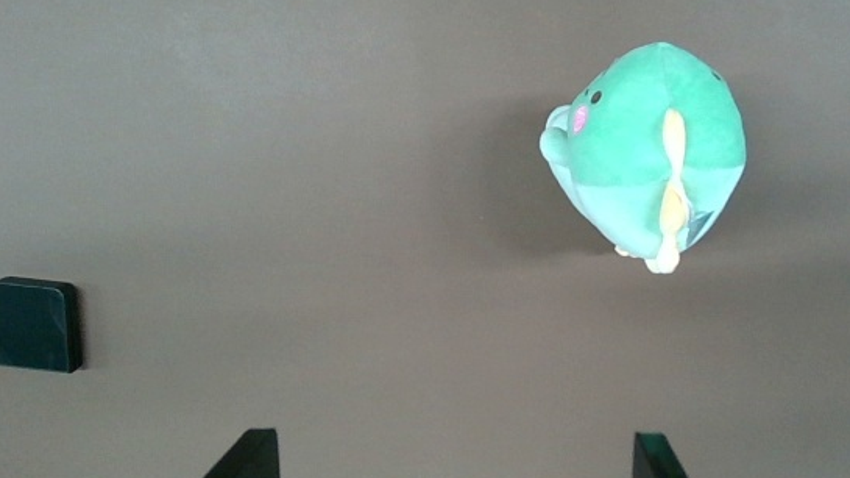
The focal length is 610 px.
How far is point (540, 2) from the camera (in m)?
0.483
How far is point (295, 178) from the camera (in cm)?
52.2
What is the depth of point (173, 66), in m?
0.508
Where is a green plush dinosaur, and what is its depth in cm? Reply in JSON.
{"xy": [644, 153], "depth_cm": 32.8}
